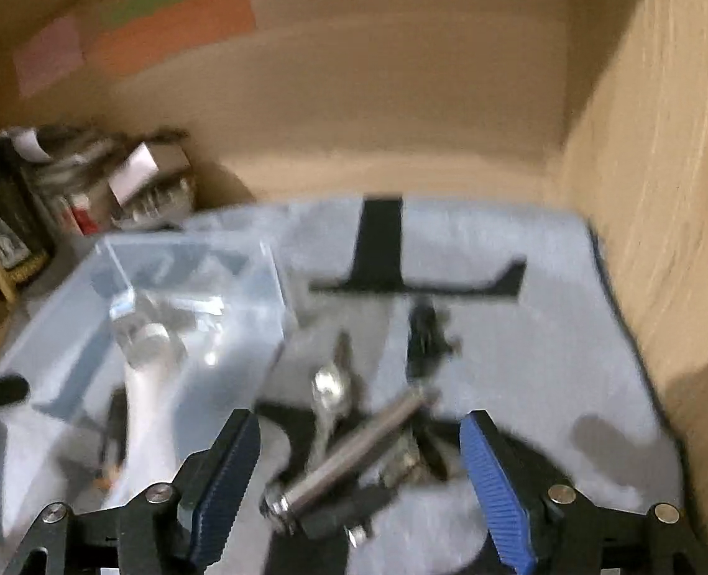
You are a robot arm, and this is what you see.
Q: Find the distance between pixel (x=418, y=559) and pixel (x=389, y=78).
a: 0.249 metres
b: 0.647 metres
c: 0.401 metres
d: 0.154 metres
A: c
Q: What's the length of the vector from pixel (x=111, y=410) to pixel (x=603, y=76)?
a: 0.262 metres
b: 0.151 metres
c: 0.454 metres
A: c
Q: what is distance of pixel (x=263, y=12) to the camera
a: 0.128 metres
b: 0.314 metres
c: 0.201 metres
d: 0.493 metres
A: b
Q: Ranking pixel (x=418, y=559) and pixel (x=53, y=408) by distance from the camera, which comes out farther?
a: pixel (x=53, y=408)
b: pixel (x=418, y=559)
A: a
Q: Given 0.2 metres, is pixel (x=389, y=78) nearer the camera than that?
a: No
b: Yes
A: a
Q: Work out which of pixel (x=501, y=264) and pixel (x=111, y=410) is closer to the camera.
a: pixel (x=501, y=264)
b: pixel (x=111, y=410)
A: b
